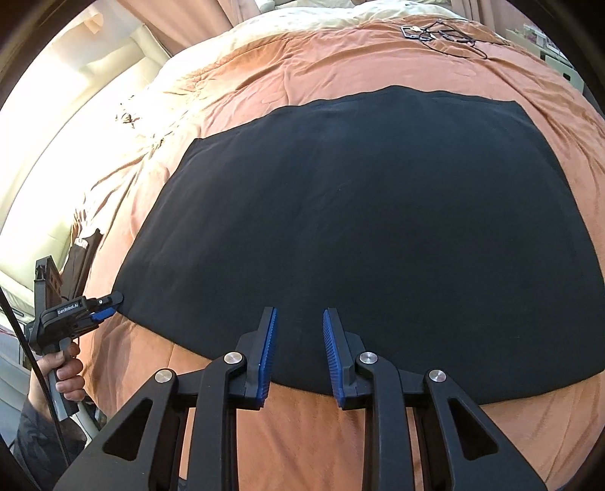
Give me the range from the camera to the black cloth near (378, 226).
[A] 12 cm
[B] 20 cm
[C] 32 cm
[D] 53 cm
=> [B]
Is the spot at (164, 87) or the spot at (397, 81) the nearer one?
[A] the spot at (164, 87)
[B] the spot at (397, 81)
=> [B]
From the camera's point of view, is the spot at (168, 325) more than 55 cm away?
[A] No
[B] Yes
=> [A]
